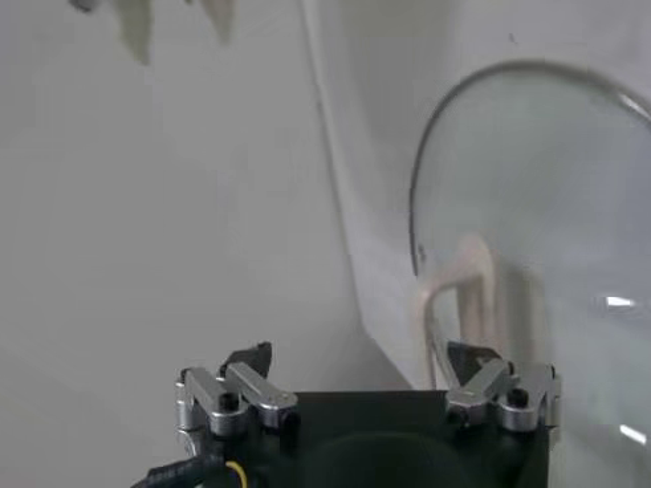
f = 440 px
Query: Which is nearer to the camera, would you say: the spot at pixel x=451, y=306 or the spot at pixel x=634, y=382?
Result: The spot at pixel x=634, y=382 is the nearer one.
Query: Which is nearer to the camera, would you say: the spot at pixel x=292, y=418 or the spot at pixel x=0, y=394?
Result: The spot at pixel x=292, y=418 is the nearer one.
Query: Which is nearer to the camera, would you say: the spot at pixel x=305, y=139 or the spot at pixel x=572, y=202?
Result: The spot at pixel x=572, y=202 is the nearer one.
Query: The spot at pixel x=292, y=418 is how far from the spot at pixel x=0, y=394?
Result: Straight line: 0.606 m.
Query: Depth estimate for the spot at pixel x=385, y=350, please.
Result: I'd estimate 0.577 m.
